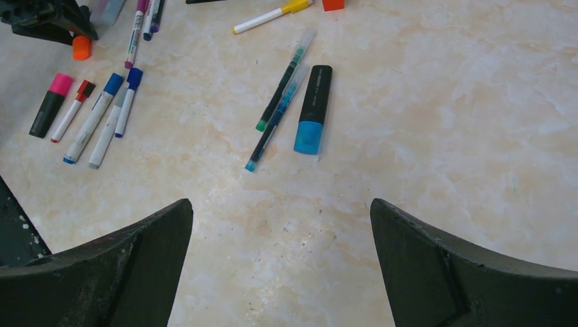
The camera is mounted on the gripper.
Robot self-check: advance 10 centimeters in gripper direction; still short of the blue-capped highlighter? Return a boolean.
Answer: True
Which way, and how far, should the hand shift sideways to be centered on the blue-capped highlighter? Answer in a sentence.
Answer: That's 3 centimeters to the right.
